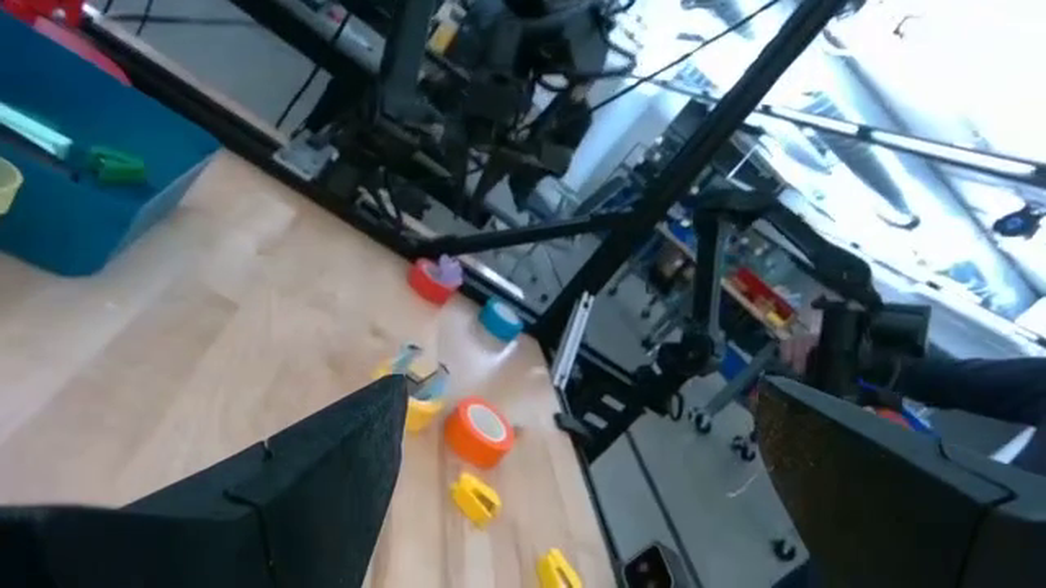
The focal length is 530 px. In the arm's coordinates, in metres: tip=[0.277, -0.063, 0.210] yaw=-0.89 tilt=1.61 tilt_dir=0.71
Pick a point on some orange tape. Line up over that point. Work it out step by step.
Orange tape: pixel (478, 430)
Spot straight below the gripper: below the image
Gap right in the image ≈ 0.073 m
Gap up in the image ≈ 0.304 m
Image right, in the arm's axes = (cos(yaw), sin(yaw)) = (cos(-0.89), sin(-0.89)) = (0.629, -0.777)
Image up, in the arm's axes = (-sin(yaw), cos(yaw)) = (0.777, 0.629)
Move = gap right × image right + gap up × image up = 0.073 × (0.629, -0.777) + 0.304 × (0.777, 0.629) = (0.282, 0.134) m
Target = tip + move = (0.277, -0.063) + (0.282, 0.134) = (0.559, 0.071) m
Distance to move = √(0.282² + 0.134²) = 0.312 m
Already lined up (within 0.02 m)? 0.312 ≥ 0.02, so no
